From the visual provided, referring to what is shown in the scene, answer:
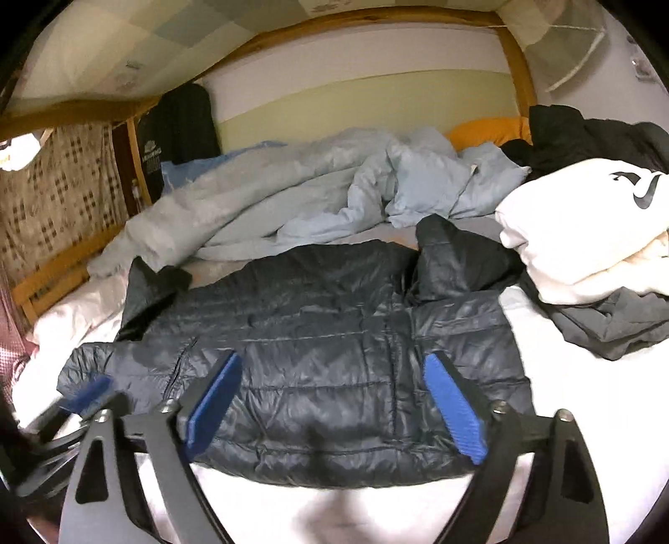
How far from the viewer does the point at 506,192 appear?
50.7 centimetres

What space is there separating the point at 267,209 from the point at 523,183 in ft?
2.282

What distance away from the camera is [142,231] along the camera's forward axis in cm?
75.0

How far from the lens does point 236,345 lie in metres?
0.272

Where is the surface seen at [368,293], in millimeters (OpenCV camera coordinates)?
(41, 13, 311)

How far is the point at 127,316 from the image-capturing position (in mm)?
381

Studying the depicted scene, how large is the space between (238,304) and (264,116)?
97.8 centimetres

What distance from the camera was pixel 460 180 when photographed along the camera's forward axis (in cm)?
56.9

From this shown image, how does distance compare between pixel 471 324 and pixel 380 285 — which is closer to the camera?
pixel 471 324

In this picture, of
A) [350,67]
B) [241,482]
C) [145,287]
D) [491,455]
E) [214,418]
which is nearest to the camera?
[491,455]

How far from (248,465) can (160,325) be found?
0.330 metres

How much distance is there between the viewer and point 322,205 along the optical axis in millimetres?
684

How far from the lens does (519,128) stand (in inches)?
25.78

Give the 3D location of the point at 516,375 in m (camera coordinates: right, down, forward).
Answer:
(0.126, 0.065, 0.136)

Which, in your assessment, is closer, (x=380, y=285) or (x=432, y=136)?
(x=380, y=285)

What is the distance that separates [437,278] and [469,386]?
0.569 feet

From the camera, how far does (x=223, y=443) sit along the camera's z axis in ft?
0.555
